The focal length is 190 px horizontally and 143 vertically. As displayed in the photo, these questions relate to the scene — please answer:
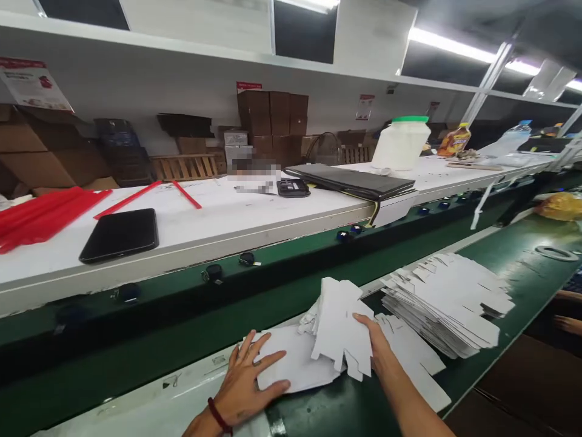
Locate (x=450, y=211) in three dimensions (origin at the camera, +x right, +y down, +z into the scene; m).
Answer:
(1.093, -0.061, 1.365)

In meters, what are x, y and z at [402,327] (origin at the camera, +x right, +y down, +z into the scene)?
(0.308, 0.401, 0.542)

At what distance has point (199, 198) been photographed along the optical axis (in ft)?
1.376

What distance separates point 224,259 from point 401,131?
2.866ft

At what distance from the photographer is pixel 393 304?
60.4cm

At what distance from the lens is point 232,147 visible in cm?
318.2

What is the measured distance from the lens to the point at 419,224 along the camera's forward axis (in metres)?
1.163

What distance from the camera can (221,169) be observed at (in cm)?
332.9

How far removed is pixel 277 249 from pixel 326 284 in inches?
15.51

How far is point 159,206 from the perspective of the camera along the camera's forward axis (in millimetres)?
374

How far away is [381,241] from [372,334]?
2.084 ft

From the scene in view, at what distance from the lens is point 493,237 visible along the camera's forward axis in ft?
3.601

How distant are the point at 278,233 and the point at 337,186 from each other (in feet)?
1.895

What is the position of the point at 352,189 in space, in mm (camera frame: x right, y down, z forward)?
(131, -82, 415)

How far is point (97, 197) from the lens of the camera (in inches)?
16.60

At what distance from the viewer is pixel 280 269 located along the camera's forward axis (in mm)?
773
